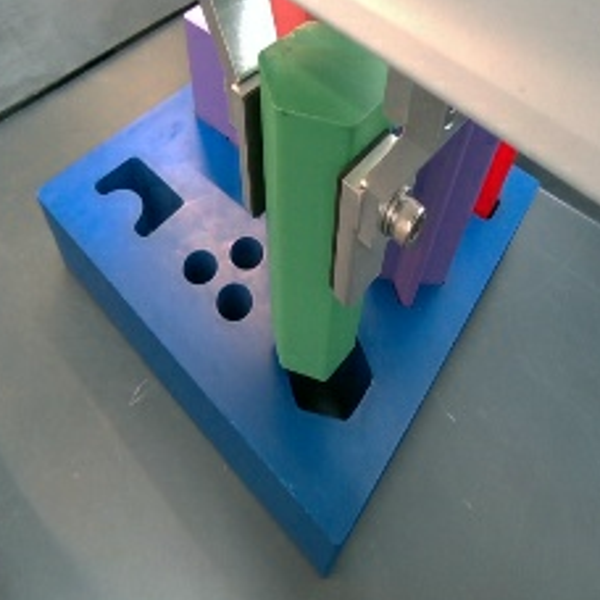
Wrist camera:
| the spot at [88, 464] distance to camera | 8.6 inches |
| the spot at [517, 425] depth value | 9.7 inches |
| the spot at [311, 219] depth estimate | 5.3 inches |
